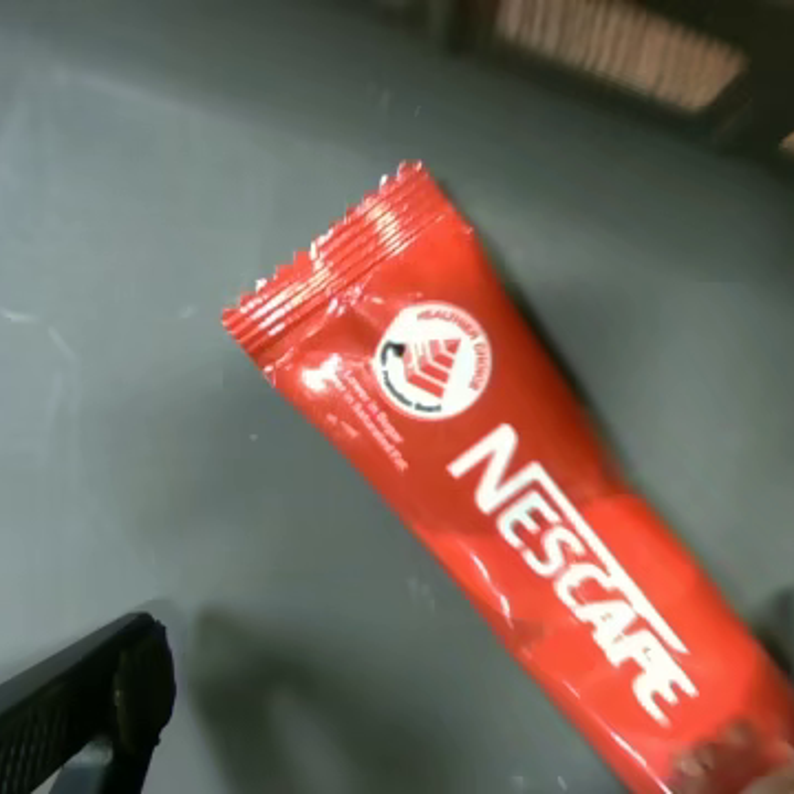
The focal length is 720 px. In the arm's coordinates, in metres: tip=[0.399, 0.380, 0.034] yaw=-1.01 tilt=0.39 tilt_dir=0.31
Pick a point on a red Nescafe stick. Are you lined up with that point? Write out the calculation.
Red Nescafe stick: pixel (384, 334)
Spot straight below the gripper: (494, 633)
Gap right in the picture ≈ -0.015 m
Gap up in the picture ≈ 0.042 m
Picture right, in the arm's axes = (cos(yaw), sin(yaw)) = (cos(-1.01), sin(-1.01)) = (0.532, -0.847)
Picture up, in the arm's axes = (-sin(yaw), cos(yaw)) = (0.847, 0.532)
Move = gap right · picture right + gap up · picture up = -0.015 · (0.532, -0.847) + 0.042 · (0.847, 0.532) = (0.028, 0.035) m
Goal = tip + move = (0.399, 0.380) + (0.028, 0.035) = (0.427, 0.415) m
Length of the move = √(0.028² + 0.035²) = 0.045 m
Lined up (within 0.02 m)? 0.045 ≥ 0.02, so no
